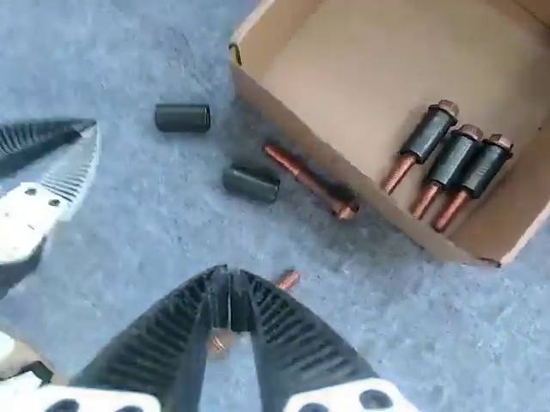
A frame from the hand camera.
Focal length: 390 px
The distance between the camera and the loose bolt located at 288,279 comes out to 10.1 inches.
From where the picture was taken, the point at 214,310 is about 4.4 inches away.
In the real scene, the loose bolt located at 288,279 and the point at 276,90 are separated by 5.2 inches, point to point.
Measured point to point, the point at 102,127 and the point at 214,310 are 8.4 inches apart.
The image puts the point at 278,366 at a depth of 3.4 inches.
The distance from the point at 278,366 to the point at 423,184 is 8.2 inches.
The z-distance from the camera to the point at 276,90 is 10.7 inches.
